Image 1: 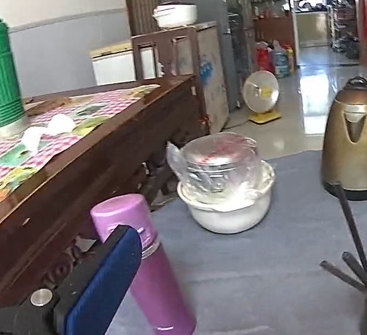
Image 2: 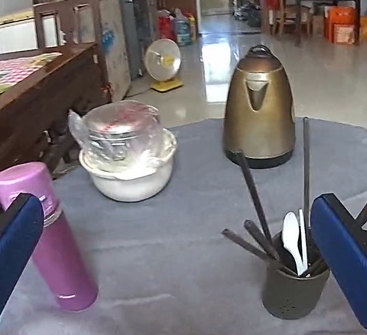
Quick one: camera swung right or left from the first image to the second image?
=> right
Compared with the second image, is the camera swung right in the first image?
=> no
